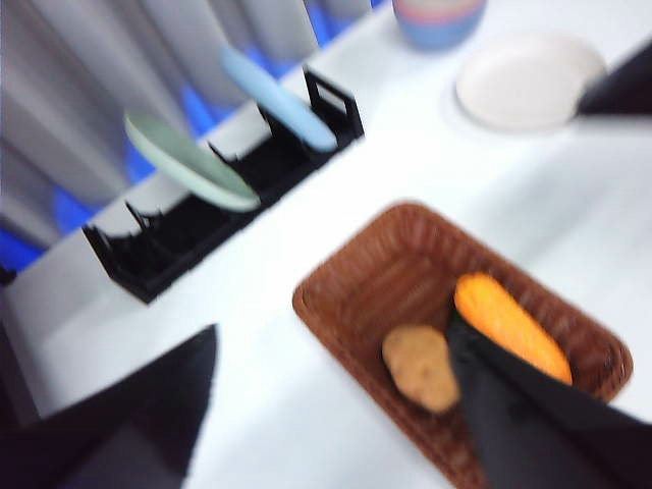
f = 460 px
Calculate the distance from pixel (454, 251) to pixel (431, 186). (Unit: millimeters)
136 mm
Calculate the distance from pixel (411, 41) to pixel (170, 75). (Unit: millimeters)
395 mm
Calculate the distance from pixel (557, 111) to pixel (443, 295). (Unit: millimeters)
326 mm
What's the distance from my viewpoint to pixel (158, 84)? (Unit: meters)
0.72 m
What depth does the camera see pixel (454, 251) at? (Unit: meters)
0.53 m
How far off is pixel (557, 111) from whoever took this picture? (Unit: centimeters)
65 cm
